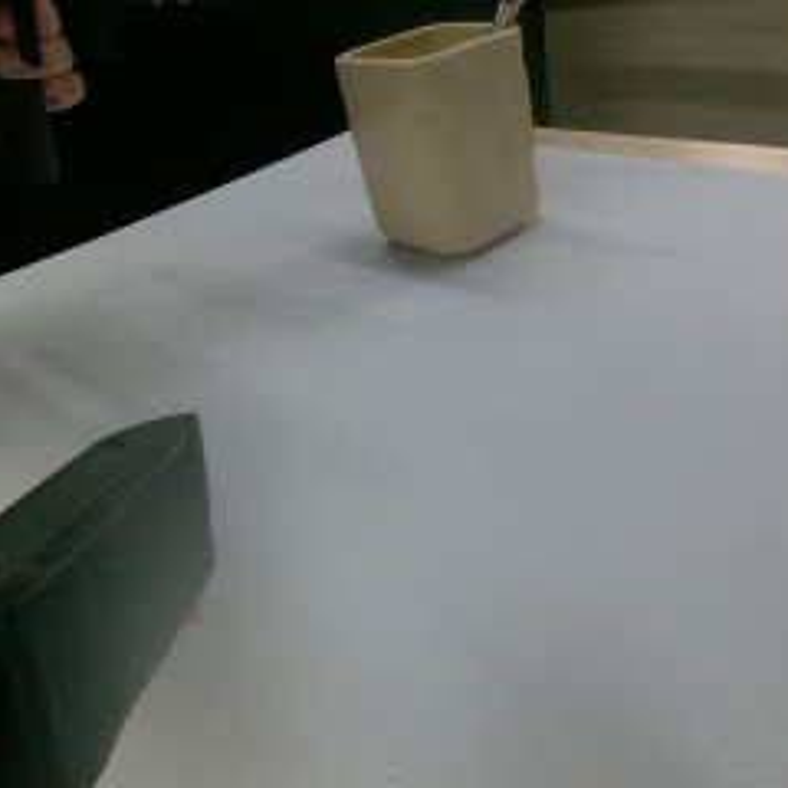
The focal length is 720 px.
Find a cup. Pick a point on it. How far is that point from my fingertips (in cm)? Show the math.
Where the fingertips would meet: at (534, 434), depth ≈ 11.2 cm
Cup: at (435, 83), depth ≈ 34.9 cm
Ahead = object depth - fingertip depth = 34.9 - 11.2 = 23.7 cm
Right of the fingertips ≈ -3.0 cm
Down from the fingertips ≈ -15.8 cm
Straight-line distance = √(ahead² + right² + down²) = √(23.7² + (-3.0)² + (-15.8)²) = 28.6 cm
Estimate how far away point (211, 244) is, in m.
0.501
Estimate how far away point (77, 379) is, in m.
0.369
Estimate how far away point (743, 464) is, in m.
0.240
